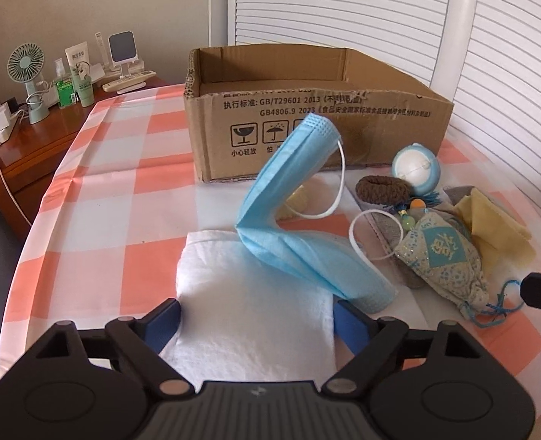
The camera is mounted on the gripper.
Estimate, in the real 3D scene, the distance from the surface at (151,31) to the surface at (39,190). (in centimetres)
roughly 62.0 cm
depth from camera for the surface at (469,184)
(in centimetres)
roughly 25.8 cm
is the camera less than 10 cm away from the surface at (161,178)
no
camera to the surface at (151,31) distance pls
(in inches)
roughly 27.7 in
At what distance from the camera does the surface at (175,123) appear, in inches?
roughly 12.2 in
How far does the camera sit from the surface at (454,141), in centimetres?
roughly 32.8 cm
